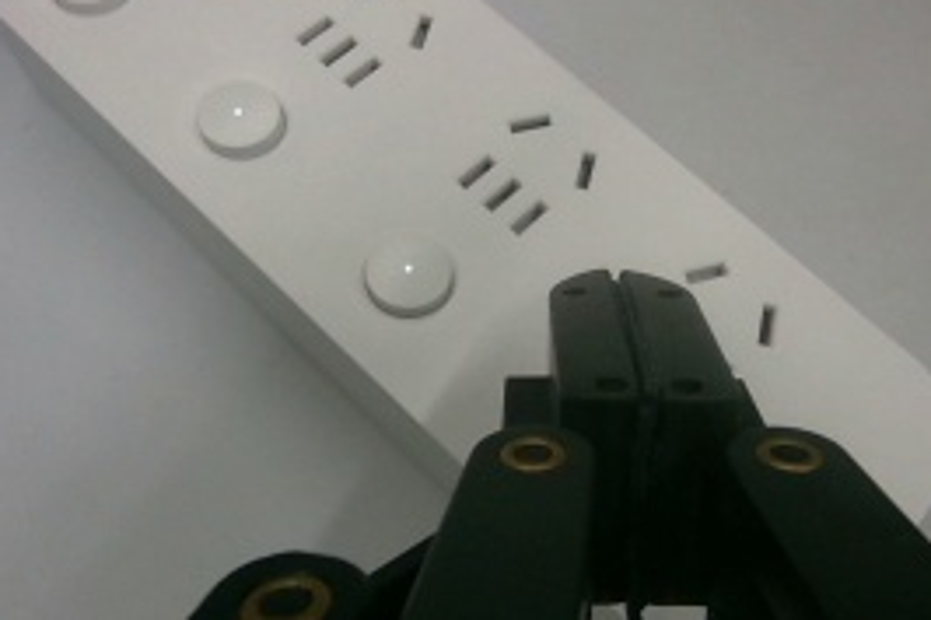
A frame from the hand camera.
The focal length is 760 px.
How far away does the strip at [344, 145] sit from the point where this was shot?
Approx. 13.6 cm

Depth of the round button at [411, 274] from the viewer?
Approx. 12.8 cm

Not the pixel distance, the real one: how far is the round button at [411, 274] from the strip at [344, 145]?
Approx. 2.9 cm

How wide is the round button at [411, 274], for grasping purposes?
Approx. 1.4 cm

